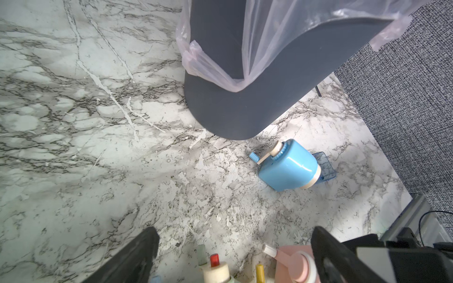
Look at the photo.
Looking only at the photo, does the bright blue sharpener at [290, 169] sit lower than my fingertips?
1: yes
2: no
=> 2
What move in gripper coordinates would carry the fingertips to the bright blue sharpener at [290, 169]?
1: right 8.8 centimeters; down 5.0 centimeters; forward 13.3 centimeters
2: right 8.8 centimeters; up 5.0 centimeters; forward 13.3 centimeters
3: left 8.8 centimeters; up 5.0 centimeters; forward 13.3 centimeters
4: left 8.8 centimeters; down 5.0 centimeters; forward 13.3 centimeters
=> 1
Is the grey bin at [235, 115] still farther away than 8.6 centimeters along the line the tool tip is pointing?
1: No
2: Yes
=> 2
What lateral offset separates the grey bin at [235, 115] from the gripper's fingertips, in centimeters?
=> right 0.5 centimeters
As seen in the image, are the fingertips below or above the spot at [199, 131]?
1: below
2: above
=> 1
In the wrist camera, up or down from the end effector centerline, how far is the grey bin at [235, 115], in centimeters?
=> up 1.9 centimeters
